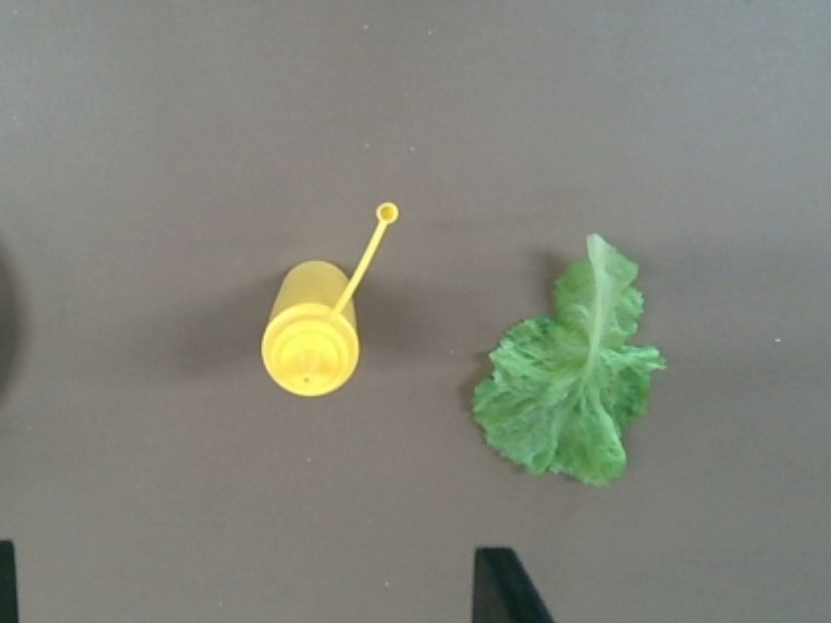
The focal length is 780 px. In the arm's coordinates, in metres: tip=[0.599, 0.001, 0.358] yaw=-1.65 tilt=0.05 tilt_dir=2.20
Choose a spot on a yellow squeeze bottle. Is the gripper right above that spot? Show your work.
Yellow squeeze bottle: at (308, 342)
Spot straight below the gripper: (292, 340)
Error right in the picture ≈ 0.007 m
Error up in the picture ≈ -0.001 m
Picture right, in the arm's axes = (cos(yaw), sin(yaw)) = (cos(-1.65), sin(-1.65)) = (-0.079, -0.997)
Picture up, in the arm's axes = (-sin(yaw), cos(yaw)) = (0.997, -0.079)
Move = error right × picture right + error up × picture up = 0.007 × (-0.079, -0.997) + (-0.001) × (0.997, -0.079) = (-0.002, -0.007) m
New position = tip + move = (0.599, 0.001) + (-0.002, -0.007) = (0.597, -0.006) m
Distance to move = √((-0.002)² + (-0.007)²) = 0.007 m
Lined up (within 0.02 m)? 0.007 < 0.02, so yes
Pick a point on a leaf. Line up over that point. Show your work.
Leaf: at (560, 398)
Spot straight below the gripper: (292, 340)
Error right in the picture ≈ 0.168 m
Error up in the picture ≈ -0.072 m
Picture right, in the arm's axes = (cos(yaw), sin(yaw)) = (cos(-1.65), sin(-1.65)) = (-0.079, -0.997)
Picture up, in the arm's axes = (-sin(yaw), cos(yaw)) = (0.997, -0.079)
Move = error right × picture right + error up × picture up = 0.168 × (-0.079, -0.997) + (-0.072) × (0.997, -0.079) = (-0.085, -0.162) m
New position = tip + move = (0.599, 0.001) + (-0.085, -0.162) = (0.514, -0.161) m
Distance to move = √((-0.085)² + (-0.162)²) = 0.183 m
Lined up before the move (within 0.02 m)? 0.183 ≥ 0.02, so no
